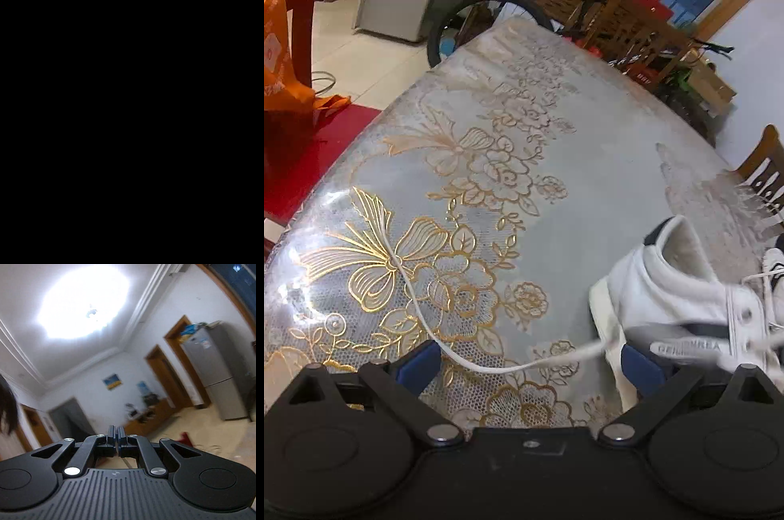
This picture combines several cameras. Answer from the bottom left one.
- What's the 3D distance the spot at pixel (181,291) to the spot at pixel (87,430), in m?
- approx. 3.76 metres
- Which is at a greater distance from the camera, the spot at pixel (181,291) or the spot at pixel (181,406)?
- the spot at pixel (181,406)
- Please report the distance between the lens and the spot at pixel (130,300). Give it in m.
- approx. 2.53 metres
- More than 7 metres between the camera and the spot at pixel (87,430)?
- nope
